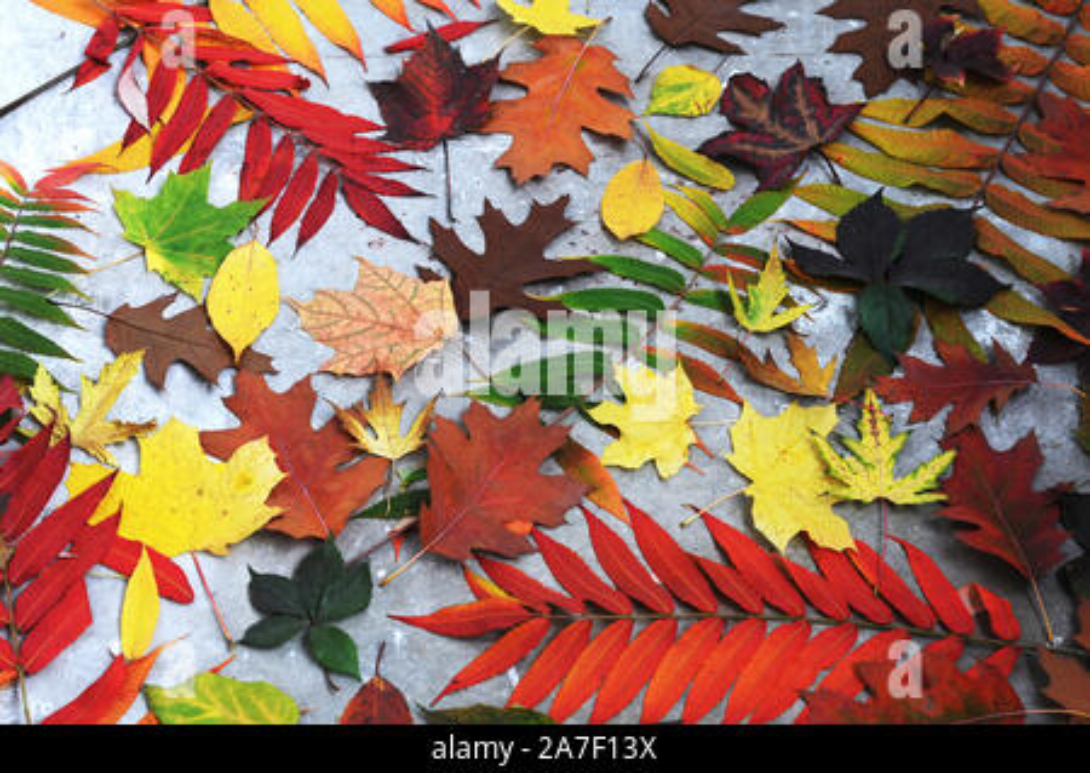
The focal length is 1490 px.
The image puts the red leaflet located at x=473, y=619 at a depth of 866 millimetres.
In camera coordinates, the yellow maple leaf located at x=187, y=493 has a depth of 893 millimetres.
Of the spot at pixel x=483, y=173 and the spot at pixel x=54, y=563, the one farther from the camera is the spot at pixel x=483, y=173.
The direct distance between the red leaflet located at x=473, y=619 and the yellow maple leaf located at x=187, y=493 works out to 189 millimetres.
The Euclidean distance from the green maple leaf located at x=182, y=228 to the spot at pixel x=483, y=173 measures 210 millimetres.
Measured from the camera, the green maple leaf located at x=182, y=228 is 988 millimetres away.
